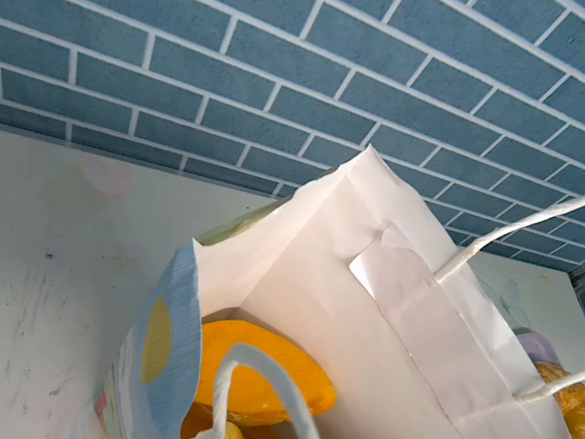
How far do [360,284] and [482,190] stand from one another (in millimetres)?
500

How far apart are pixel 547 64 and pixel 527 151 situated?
0.404 ft

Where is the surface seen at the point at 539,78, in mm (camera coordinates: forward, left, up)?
(518, -262, 132)

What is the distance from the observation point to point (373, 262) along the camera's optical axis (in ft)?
0.659

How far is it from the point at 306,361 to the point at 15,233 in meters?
0.308

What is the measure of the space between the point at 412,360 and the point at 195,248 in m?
0.113

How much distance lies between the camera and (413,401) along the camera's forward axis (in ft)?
0.676

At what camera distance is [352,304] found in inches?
8.49

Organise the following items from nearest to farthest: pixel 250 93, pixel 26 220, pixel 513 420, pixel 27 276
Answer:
pixel 513 420 < pixel 27 276 < pixel 26 220 < pixel 250 93

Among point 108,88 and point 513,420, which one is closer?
point 513,420

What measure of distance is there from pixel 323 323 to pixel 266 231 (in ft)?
0.220

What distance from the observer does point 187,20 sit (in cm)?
42.9

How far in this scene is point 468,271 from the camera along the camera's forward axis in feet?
0.620

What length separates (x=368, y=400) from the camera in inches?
8.91

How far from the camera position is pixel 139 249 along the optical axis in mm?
451

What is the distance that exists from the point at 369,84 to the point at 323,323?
323 millimetres

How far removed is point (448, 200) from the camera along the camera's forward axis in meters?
0.654

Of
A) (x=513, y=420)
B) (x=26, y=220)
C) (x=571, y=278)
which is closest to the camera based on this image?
(x=513, y=420)

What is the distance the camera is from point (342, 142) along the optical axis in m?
0.547

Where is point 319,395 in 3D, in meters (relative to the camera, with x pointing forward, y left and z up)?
(0.247, -0.016, -0.097)

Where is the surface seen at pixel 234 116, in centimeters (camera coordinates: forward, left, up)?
(50.4, 6.4, 9.6)

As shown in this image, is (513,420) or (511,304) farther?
(511,304)

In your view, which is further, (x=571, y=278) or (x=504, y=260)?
(x=571, y=278)
